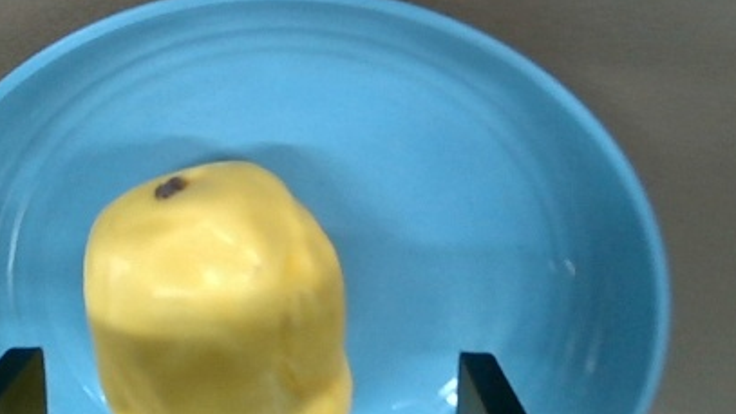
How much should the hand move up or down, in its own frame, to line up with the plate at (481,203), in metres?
Up by 0.034 metres
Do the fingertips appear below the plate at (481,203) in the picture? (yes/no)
Yes
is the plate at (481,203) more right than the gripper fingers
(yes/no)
Yes
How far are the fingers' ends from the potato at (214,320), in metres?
0.023 metres
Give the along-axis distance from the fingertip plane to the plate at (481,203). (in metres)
0.023 metres
